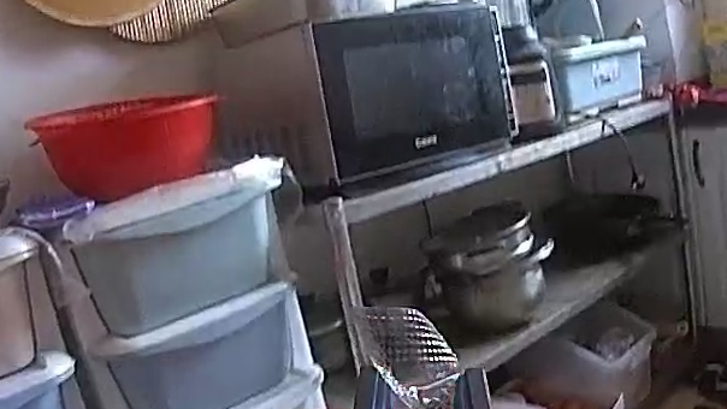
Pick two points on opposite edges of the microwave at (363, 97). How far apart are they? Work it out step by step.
Physical size ≈ 26.7 cm
Edges: (352, 17), (375, 183)
Size in pixels = √((375 − 352)² + (183 − 17)²) = 168 px
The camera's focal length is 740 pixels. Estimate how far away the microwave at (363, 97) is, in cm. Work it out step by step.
Depth = focal length × physical size / size in pixels = 740 × 26.7 / 168 = 117.6 cm
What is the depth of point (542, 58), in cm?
150.2
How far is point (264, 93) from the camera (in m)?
1.21
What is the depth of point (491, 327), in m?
1.44
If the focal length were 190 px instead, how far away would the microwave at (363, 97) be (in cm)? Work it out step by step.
Depth = focal length × physical size / size in pixels = 190 × 26.7 / 168 = 30.2 cm
